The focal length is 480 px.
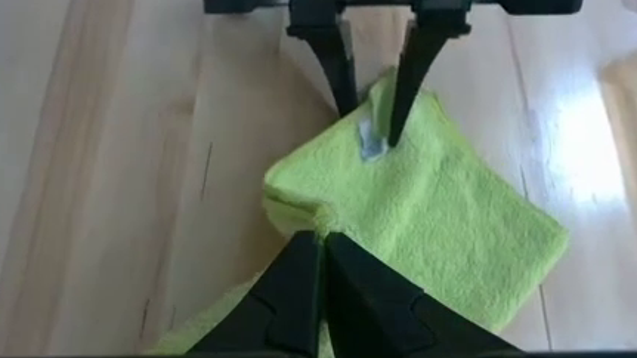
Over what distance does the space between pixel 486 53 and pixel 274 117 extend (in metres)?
0.189

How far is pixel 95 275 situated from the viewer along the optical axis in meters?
0.210

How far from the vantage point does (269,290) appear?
76 mm

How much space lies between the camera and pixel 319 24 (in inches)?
9.70

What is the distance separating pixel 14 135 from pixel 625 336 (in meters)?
0.371

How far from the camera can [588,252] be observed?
0.332m

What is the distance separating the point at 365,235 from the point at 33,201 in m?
0.166

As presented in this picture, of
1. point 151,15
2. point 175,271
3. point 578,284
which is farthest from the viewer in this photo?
point 578,284

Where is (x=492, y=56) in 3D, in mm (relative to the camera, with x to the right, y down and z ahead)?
(131, -93, 372)

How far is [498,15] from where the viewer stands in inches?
15.56

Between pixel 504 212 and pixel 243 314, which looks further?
pixel 504 212

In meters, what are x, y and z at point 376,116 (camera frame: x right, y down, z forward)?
(0.034, -0.038, 0.291)

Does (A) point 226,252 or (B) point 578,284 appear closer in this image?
(A) point 226,252

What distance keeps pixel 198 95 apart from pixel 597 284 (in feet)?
0.914

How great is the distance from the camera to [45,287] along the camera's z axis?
0.200 m

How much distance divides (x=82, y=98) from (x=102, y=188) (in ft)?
0.167

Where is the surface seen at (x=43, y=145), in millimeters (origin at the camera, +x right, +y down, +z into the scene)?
(-133, -16, 222)

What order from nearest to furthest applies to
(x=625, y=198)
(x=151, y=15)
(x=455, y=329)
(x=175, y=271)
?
(x=455, y=329), (x=175, y=271), (x=151, y=15), (x=625, y=198)

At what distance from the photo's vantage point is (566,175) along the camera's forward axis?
1.155 feet

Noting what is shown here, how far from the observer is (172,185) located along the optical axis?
239 millimetres

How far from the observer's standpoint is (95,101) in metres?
0.240

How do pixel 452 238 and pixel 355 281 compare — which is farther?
pixel 452 238

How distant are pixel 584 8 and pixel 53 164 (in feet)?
1.492
